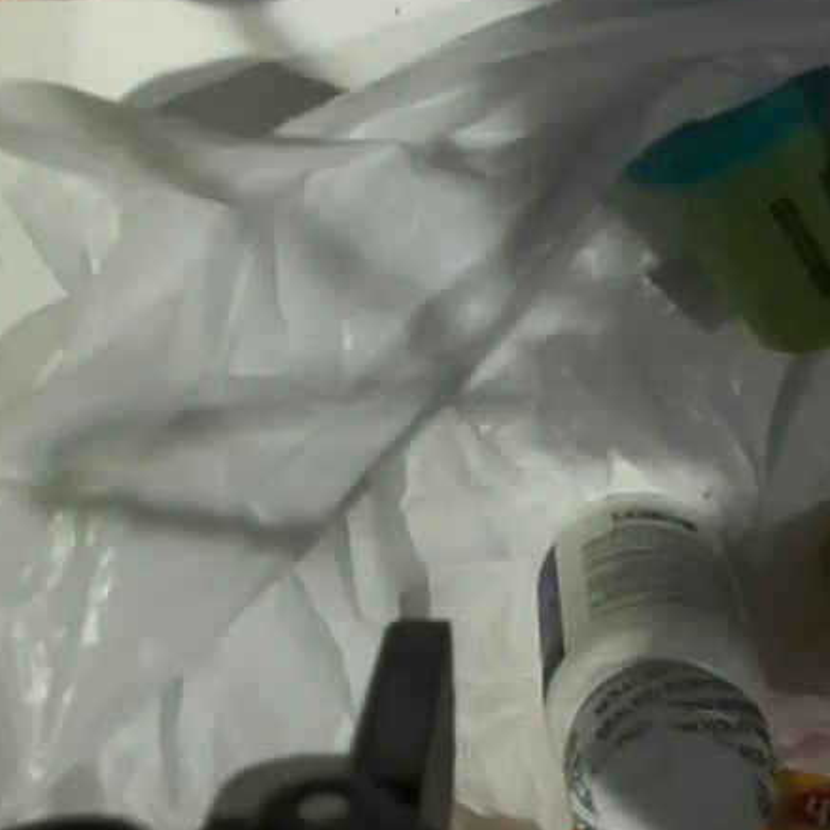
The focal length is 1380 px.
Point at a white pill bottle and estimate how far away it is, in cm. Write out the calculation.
Position in the image: (658, 728)
Opposite edges: (545, 700), (760, 668)
Size in pixels = √((760 − 545)² + (700 − 668)²) = 217 px
True size ≈ 4.3 cm
Depth = focal length × true size ÷ size in pixels = 1380 × 4.3 ÷ 217 = 27.3 cm
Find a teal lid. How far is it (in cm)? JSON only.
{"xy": [717, 142], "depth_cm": 24.3}
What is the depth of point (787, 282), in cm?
26.4
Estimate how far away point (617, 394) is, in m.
0.312
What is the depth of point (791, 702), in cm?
34.5
